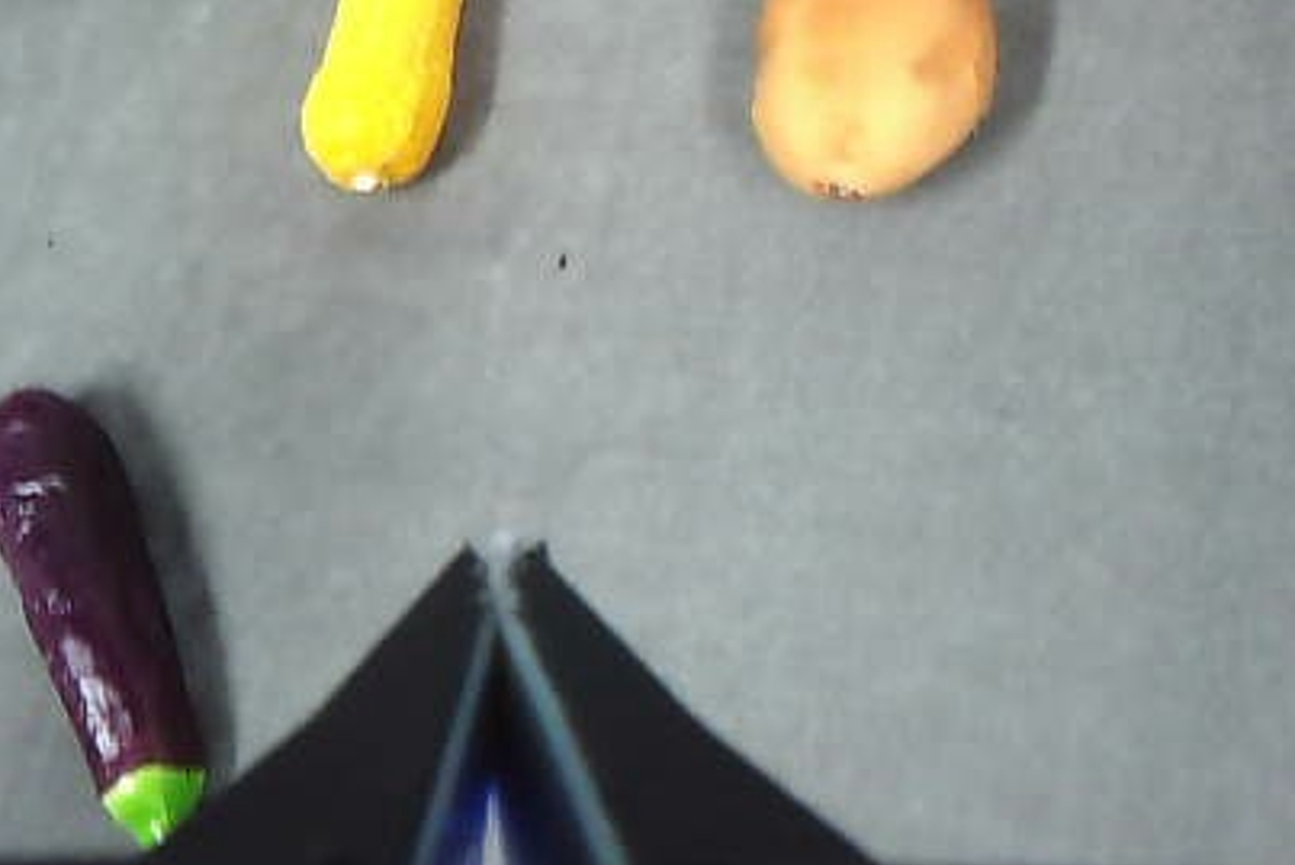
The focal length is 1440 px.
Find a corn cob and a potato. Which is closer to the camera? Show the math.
Corn cob: pixel (393, 17), depth ~ 47.5 cm
Potato: pixel (872, 46), depth ~ 37.8 cm
Comparison: 37.8 < 47.5
Closer to the camera: potato
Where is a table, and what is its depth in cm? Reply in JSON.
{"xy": [1129, 503], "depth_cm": 36.1}
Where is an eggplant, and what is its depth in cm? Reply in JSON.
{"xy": [85, 612], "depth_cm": 43.7}
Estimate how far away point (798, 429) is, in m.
0.404
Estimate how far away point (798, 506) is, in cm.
39.5
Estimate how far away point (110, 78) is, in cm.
57.4
